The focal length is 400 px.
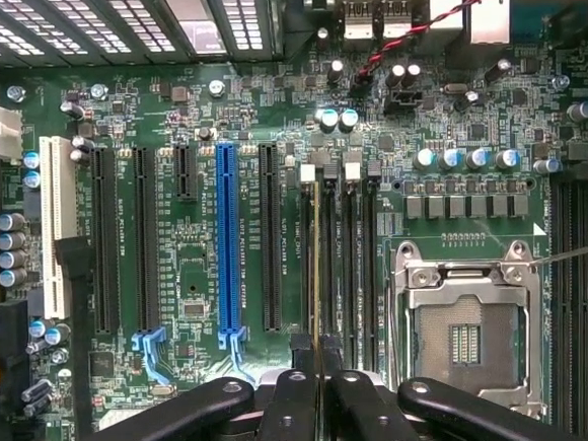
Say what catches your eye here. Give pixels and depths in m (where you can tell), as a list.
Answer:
- ram (317, 271)
- CPU socket (464, 332): 0.197 m

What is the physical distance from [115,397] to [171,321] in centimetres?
4.9

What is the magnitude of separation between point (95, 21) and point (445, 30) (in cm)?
14.6

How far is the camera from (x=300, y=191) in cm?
19.8

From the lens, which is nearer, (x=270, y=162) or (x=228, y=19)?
(x=228, y=19)

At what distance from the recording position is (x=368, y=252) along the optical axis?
0.197 metres

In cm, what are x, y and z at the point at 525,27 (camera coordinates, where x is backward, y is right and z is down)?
(-19.5, 11.4, -9.4)

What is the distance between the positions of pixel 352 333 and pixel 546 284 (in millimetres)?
101

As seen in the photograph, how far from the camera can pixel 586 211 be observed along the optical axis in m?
0.196

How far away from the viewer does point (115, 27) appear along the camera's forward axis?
163 millimetres

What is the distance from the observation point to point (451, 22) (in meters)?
0.171

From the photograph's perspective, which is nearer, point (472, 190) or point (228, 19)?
point (228, 19)

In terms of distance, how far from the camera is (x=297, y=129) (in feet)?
0.654

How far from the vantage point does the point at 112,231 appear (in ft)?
0.644

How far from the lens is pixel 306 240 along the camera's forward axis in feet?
0.649

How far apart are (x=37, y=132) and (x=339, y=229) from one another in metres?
0.160

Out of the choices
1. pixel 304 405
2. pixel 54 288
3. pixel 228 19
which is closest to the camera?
pixel 304 405

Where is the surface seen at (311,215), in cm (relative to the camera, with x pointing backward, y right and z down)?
(-19.6, 0.9, -0.2)
